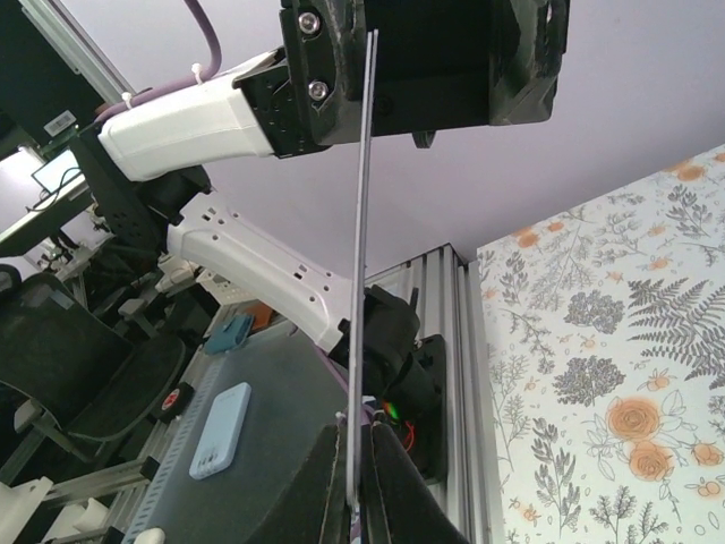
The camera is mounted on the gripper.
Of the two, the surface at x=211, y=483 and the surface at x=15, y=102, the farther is the surface at x=15, y=102.
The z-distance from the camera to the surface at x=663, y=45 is 0.582 m.
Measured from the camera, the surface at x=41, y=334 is 2.059 m away.
